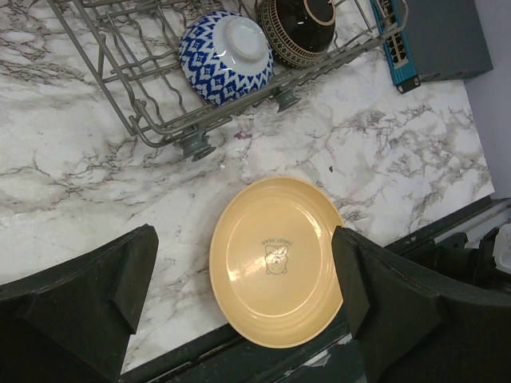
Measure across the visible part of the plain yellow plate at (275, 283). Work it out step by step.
Physical span ≈ 19.6 cm
Edge pixels: (275, 347), (277, 177)
Apparent span = sqrt((277 - 275)^2 + (347 - 177)^2) = 170 px
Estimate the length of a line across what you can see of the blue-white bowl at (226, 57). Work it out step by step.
Physical span ≈ 9.9 cm
Edge pixels: (184, 73), (264, 37)
Apparent span = sqrt((264 - 184)^2 + (73 - 37)^2) = 88 px
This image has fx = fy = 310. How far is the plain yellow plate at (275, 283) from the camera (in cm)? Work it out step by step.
Depth = focal length * physical span / apparent span = 310 * 19.6 / 170 = 35.7 cm
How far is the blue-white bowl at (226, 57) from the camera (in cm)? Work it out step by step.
Depth = focal length * physical span / apparent span = 310 * 9.9 / 88 = 34.9 cm
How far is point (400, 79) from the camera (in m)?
0.550
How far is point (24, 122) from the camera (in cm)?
28.6
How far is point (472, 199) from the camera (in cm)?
64.0
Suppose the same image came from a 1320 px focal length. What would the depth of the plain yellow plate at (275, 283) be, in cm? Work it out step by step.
Depth = focal length * physical span / apparent span = 1320 * 19.6 / 170 = 152.2 cm
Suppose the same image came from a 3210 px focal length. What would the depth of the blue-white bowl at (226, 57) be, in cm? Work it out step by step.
Depth = focal length * physical span / apparent span = 3210 * 9.9 / 88 = 361.1 cm
